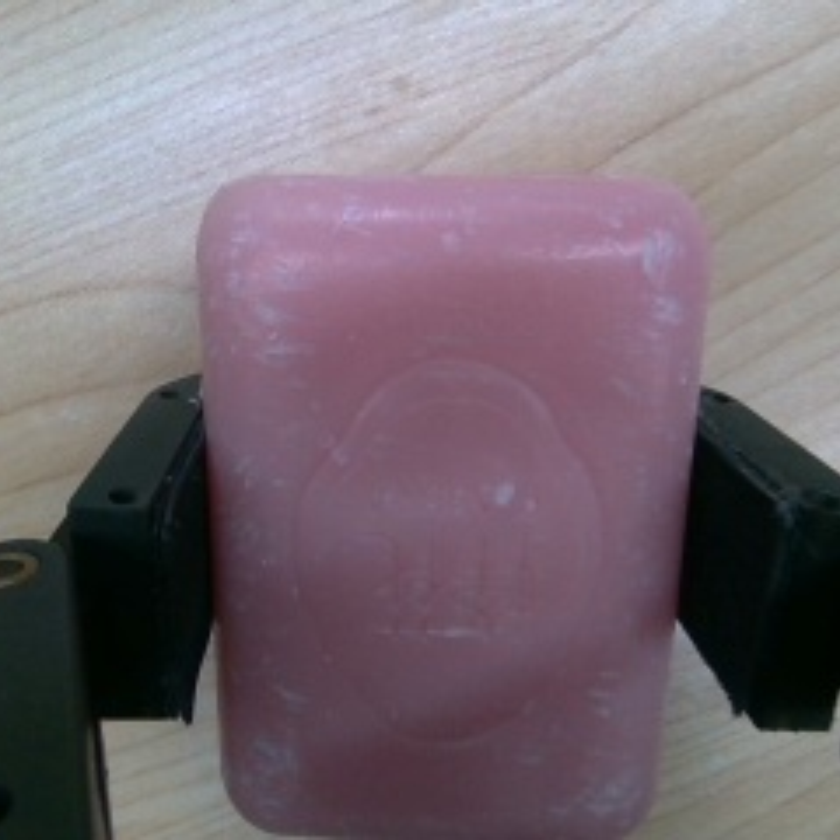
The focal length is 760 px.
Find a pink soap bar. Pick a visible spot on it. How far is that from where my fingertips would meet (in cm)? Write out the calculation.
Where the fingertips would meet: at (422, 470), depth ≈ 11.4 cm
Pink soap bar: at (453, 320), depth ≈ 7.1 cm
Ahead = object depth - fingertip depth = 7.1 - 11.4 = -4.3 cm
Right of the fingertips ≈ -0.1 cm
Down from the fingertips ≈ -1.7 cm
Distance = √(ahead² + right² + down²) = √((-4.3)² + (-0.1)² + (-1.7)²) = 4.6 cm
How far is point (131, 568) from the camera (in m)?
0.070
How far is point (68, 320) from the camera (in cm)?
11.1
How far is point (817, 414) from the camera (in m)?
0.110
